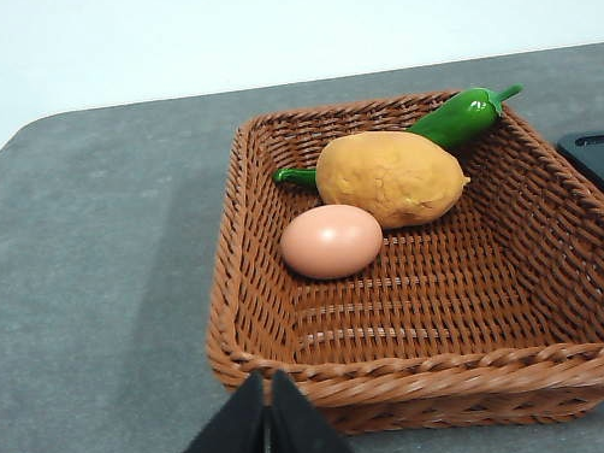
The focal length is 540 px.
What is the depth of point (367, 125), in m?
0.430
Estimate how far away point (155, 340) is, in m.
0.319
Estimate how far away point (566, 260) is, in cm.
27.9
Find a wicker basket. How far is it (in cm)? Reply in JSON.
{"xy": [415, 370], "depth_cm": 19.5}
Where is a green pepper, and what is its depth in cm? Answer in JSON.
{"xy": [457, 116], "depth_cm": 37.4}
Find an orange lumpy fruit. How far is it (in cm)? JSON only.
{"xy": [391, 177], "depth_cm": 33.0}
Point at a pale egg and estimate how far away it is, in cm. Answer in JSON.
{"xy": [331, 241], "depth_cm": 30.7}
